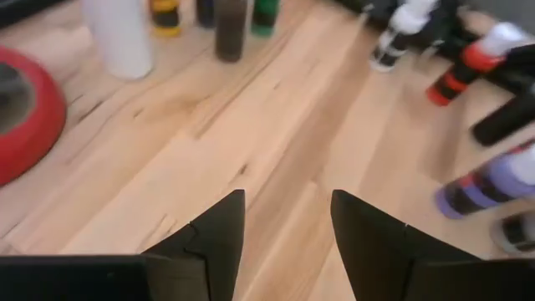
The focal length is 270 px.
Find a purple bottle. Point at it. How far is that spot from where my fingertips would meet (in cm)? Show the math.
Where the fingertips would meet: pixel (294, 200), depth ~ 11.0 cm
Purple bottle: pixel (498, 183), depth ~ 21.1 cm
Forward = object depth - fingertip depth = 21.1 - 11.0 = 10.1 cm
Right of the fingertips ~ 17.1 cm
Down from the fingertips ~ 0.5 cm
Distance = sqrt(forward**2 + right**2 + down**2) = sqrt(10.1**2 + 17.1**2 + 0.5**2) = 19.9 cm
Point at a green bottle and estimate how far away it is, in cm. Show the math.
Pixel: (270, 13)
Opposite edges: (252, 16), (275, 18)
Size in pixels = sqrt((275 - 252)**2 + (18 - 16)**2) = 23 px
Physical size ~ 2.9 cm
Depth = focal length * physical size / size in pixels = 270 * 2.9 / 23 = 34.0 cm
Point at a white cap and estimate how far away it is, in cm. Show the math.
Pixel: (506, 36)
Opposite edges: (492, 28), (509, 49)
Size in pixels = sqrt((509 - 492)**2 + (49 - 28)**2) = 27 px
Physical size ~ 2.7 cm
Depth = focal length * physical size / size in pixels = 270 * 2.7 / 27 = 27.0 cm
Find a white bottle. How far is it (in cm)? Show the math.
Pixel: (114, 16)
Opposite edges: (96, 43), (148, 29)
Size in pixels = sqrt((148 - 96)**2 + (43 - 29)**2) = 54 px
Physical size ~ 4.7 cm
Depth = focal length * physical size / size in pixels = 270 * 4.7 / 54 = 23.5 cm
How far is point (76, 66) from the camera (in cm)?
27.9
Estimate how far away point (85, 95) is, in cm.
26.4
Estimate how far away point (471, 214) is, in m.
0.273
